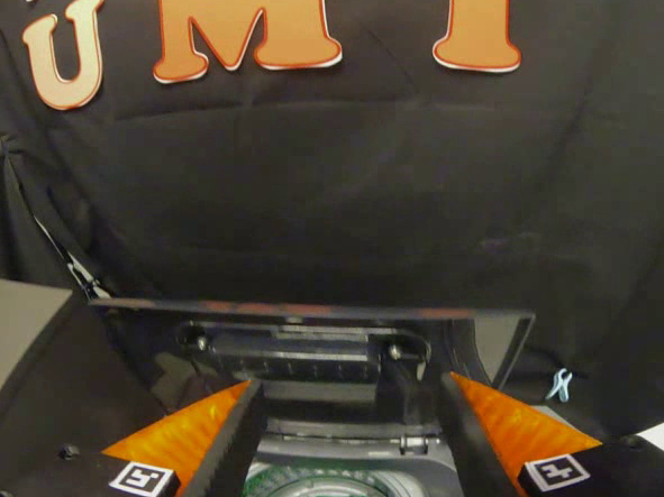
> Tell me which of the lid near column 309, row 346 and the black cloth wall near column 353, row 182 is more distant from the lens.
Looks like the black cloth wall.
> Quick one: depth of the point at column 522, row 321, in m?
It's about 0.245 m away.
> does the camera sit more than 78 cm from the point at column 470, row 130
Nope
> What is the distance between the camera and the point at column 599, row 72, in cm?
About 49.0 cm.
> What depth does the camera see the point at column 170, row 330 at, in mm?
About 283 mm from the camera.
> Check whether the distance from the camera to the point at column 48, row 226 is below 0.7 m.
Nope
